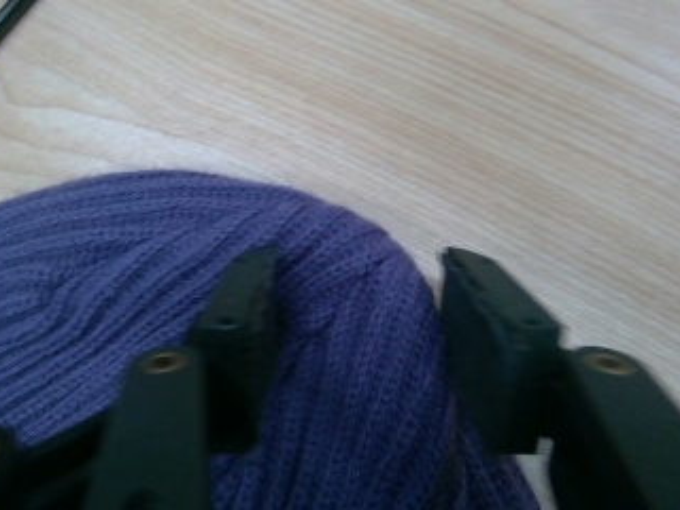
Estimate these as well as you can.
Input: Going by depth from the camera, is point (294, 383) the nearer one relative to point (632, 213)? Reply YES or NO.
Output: YES
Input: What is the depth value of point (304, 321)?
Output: About 9.5 cm.
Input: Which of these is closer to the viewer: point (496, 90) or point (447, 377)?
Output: Closer: point (447, 377)
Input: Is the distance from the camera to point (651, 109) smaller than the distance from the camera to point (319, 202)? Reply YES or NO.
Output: NO
